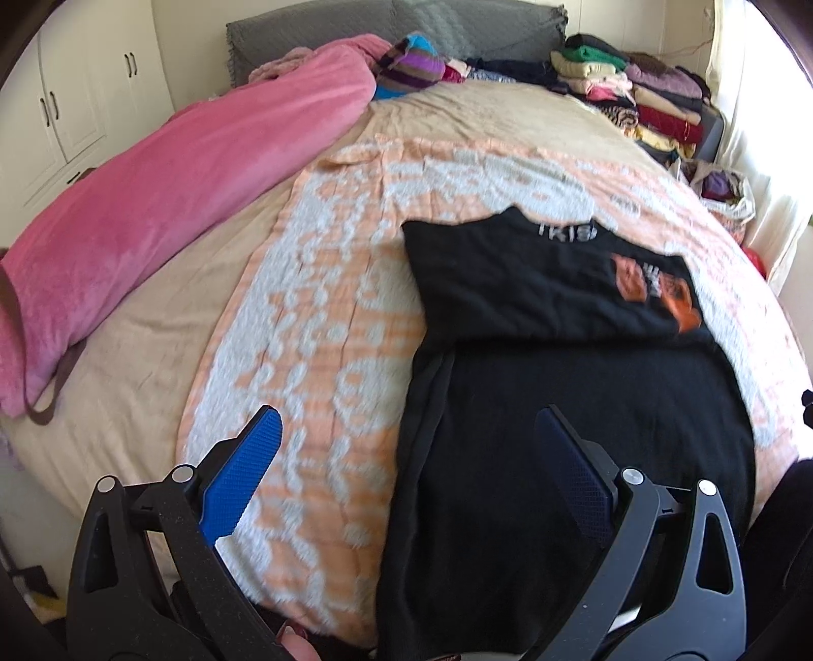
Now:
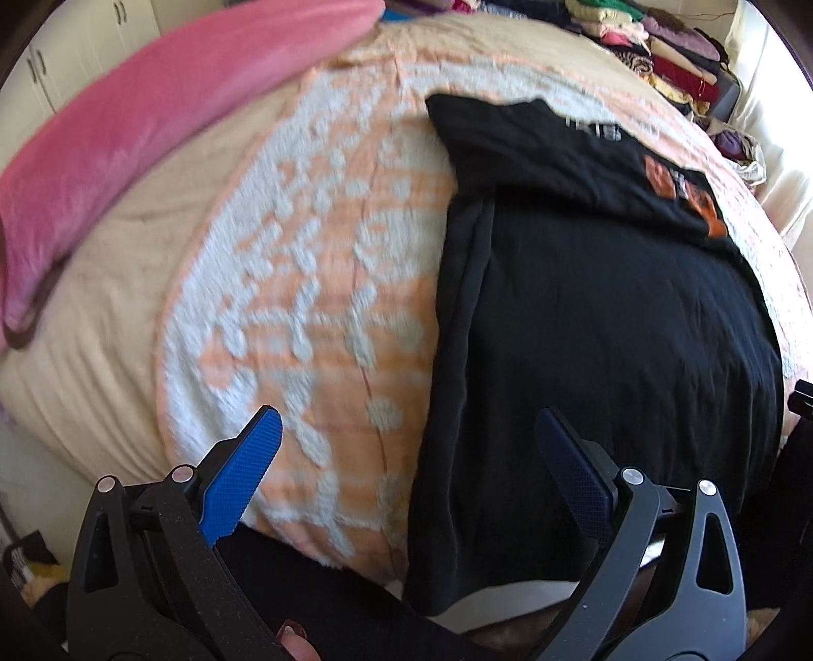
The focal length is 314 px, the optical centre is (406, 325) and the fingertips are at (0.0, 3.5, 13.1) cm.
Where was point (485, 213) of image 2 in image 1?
[444, 366]
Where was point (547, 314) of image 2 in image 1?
[489, 461]
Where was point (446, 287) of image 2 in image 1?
[402, 445]
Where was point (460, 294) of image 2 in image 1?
[412, 454]
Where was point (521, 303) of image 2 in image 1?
[466, 453]
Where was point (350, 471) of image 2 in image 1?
[333, 571]
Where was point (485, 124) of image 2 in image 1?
[453, 259]
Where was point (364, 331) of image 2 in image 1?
[340, 474]
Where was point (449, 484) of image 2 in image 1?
[403, 586]
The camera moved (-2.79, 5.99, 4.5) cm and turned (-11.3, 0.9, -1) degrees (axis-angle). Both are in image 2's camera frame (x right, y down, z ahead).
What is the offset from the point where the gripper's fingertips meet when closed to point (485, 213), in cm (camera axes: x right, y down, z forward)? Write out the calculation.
Same point in image 1: (444, 366)
Lens distortion: too large to triangulate
Depth: about 19.6 cm
Right of the camera: about 5.3 cm
Down from the camera: about -7.5 cm
Offset = (right, down, depth) - fingertips = (5.3, -7.5, 19.6) - (0.0, 3.5, 13.1) = (5.3, -11.0, 6.5) cm
Between the fingers? no
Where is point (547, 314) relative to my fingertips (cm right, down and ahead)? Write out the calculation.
Same point in image 1: (489, 461)
Lens distortion: too large to triangulate
Depth: about 16.6 cm
Right of the camera: about 8.1 cm
Down from the camera: about -0.6 cm
Offset = (right, down, depth) - fingertips = (8.1, -0.6, 16.6) - (0.0, 3.5, 13.1) = (8.1, -4.1, 3.5) cm
Between the fingers? no
